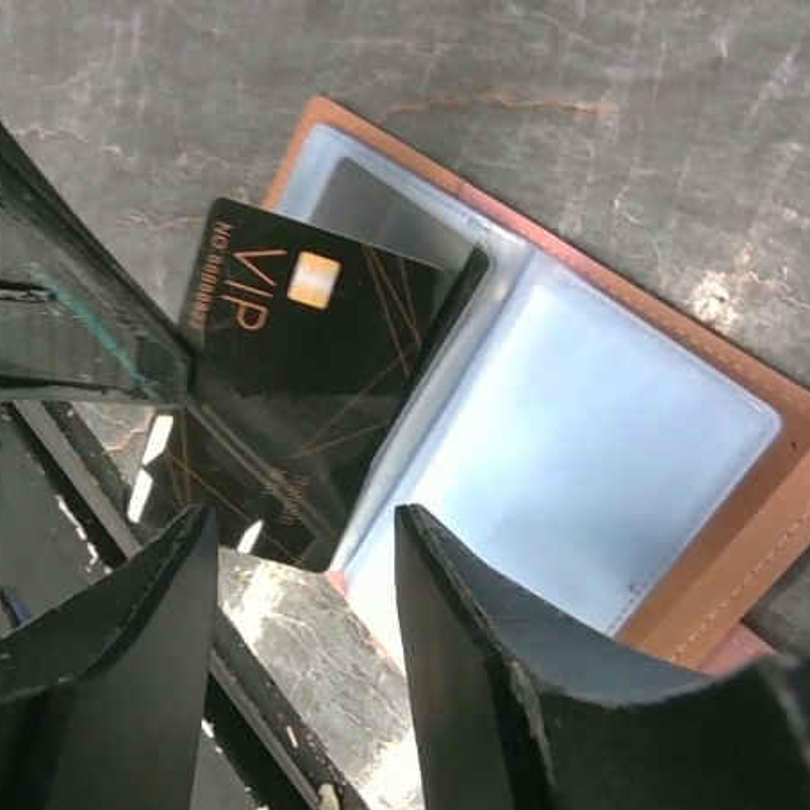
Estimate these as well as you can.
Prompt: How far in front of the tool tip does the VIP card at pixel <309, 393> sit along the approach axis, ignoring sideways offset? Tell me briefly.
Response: Approx. 3.8 centimeters.

